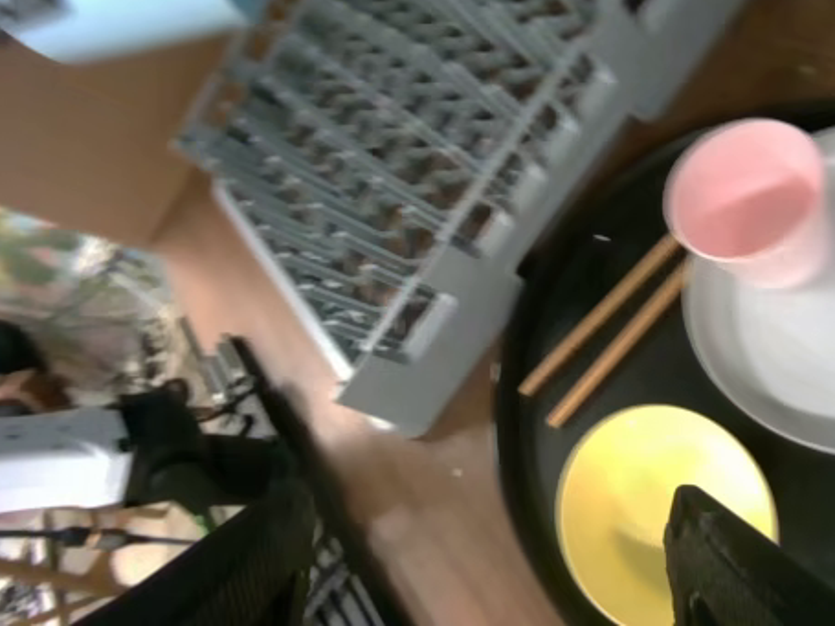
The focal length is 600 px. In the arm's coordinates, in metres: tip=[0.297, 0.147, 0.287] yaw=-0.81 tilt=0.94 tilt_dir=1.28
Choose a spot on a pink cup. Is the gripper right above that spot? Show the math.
Pink cup: pixel (744, 184)
Where the gripper would land: (788, 512)
Error right in the image ≈ 0.012 m, after correcting for the viewing angle (in raw pixels, the point is left of the landing spot)
Error up in the image ≈ 0.172 m
Image right, in the arm's axes = (cos(yaw), sin(yaw)) = (cos(-0.81), sin(-0.81)) = (0.689, -0.724)
Image up, in the arm's axes = (-sin(yaw), cos(yaw)) = (0.724, 0.689)
Move = error right * image right + error up * image up = 0.012 * (0.689, -0.724) + 0.172 * (0.724, 0.689) = (0.133, 0.110) m
New position = tip + move = (0.297, 0.147) + (0.133, 0.110) = (0.430, 0.257) m
Distance to move = sqrt(0.133^2 + 0.110^2) = 0.173 m
Lined up (within 0.02 m)? 0.173 >= 0.02, so no
